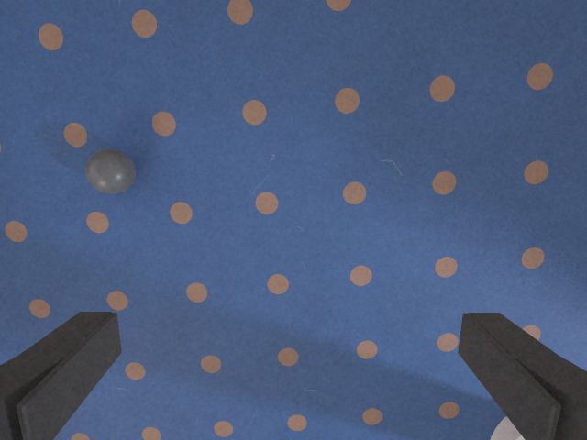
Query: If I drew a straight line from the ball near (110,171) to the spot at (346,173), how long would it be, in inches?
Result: Around 5.4 in
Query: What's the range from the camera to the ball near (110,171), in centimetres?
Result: Around 19.4 cm
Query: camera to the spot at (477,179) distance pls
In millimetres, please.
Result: Around 215 mm
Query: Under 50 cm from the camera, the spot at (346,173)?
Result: Yes
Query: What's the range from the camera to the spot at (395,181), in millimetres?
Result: Around 217 mm
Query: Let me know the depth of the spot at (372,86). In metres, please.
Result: Around 0.204 m
